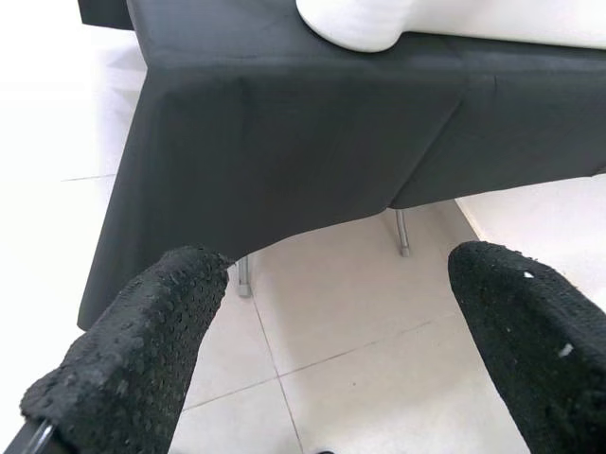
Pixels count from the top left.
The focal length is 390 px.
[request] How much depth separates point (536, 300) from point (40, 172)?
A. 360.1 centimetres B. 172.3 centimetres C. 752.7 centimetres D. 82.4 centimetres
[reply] D
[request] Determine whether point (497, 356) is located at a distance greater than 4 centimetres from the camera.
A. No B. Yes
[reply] B
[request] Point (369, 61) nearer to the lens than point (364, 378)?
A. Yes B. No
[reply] A
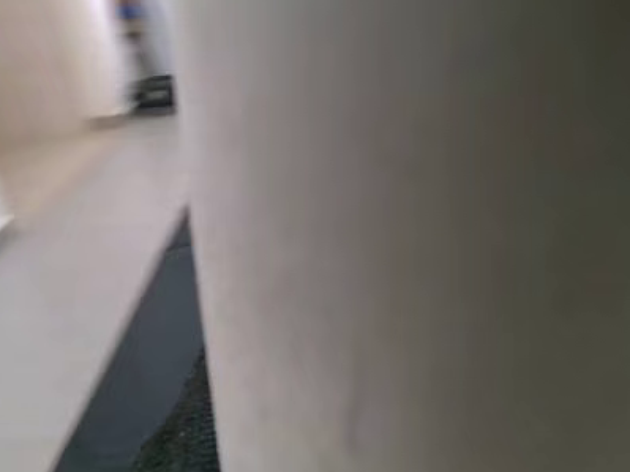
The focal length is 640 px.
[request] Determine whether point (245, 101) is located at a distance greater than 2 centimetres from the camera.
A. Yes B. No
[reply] A
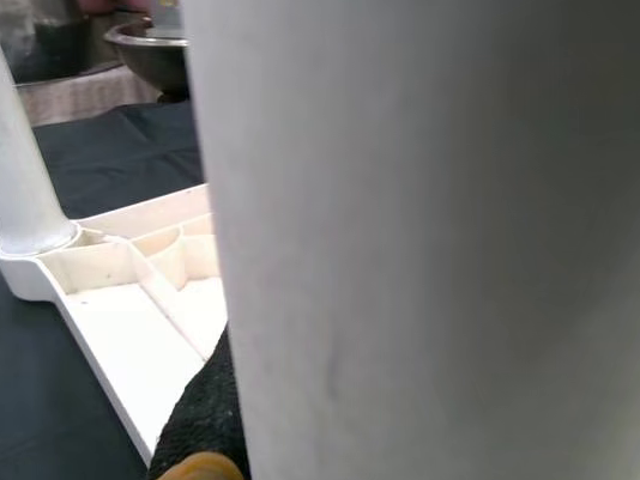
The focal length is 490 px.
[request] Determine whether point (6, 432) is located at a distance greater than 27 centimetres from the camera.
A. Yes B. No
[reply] B
